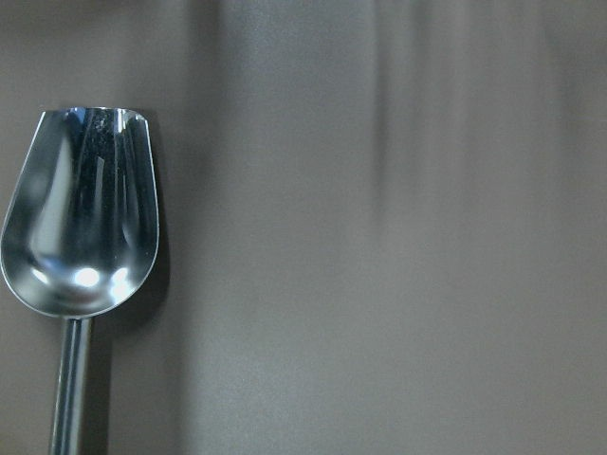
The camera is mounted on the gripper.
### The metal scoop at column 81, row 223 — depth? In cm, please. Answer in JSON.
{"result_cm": 28.9}

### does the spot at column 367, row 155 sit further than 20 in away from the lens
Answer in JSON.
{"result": false}

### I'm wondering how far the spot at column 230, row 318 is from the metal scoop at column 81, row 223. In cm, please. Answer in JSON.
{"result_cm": 12.3}

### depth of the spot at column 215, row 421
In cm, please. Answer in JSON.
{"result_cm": 32.7}

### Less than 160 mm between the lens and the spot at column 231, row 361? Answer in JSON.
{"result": false}

